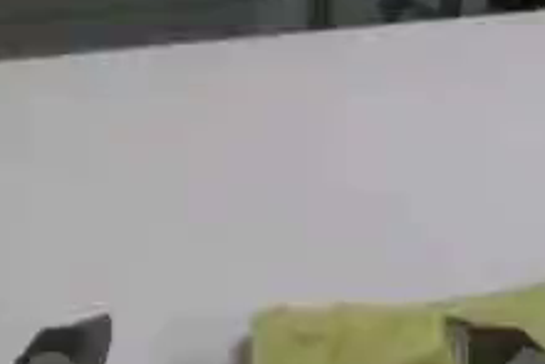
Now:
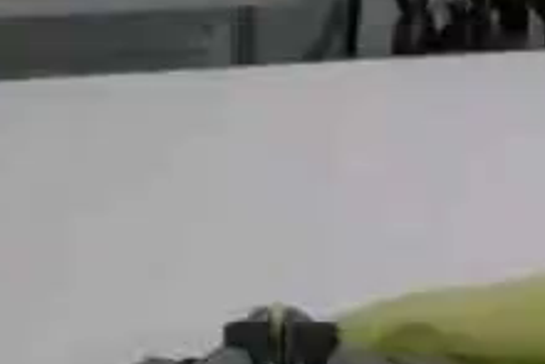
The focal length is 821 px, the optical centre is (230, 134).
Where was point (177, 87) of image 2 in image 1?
[279, 56]
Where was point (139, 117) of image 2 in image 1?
[239, 98]
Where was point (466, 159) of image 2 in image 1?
out of view
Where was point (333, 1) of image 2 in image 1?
out of view
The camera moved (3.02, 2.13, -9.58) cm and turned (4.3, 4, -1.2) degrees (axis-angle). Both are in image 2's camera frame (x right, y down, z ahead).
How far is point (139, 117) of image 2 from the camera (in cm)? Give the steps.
Match in image 1: (239, 98)
Lens distortion: small
Corrected for the turn = (239, 98) rotated by (-4.3, -4, 1.2) degrees = (182, 159)
Shift in x = 182 − 139 = 43 px
Pixels from centre = 182 − 230 = -48 px
Depth = (focal length × move right − pixels from centre × move ahead) / shift = (821 × 3.02 − (-48) × (-9.58)) / 43 = (2479.42 − 459.84) / 43 = 2019.58 / 43 = 47.0 cm
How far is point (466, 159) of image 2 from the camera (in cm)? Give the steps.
Match in image 1: out of view, so can't triangulate
Estimated depth ≈ 44.7 cm
